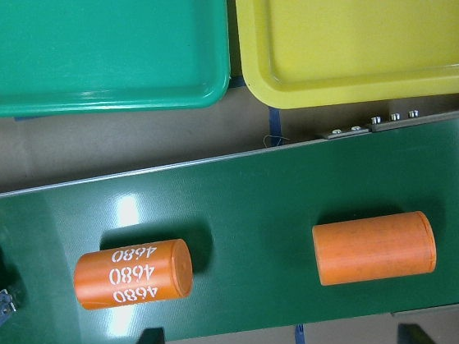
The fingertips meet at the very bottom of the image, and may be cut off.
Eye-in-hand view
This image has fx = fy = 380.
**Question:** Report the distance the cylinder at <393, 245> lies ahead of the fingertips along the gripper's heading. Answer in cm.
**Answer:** 11.5 cm

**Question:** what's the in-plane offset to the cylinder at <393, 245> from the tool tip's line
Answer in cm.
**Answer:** right by 9.1 cm and up by 1.3 cm

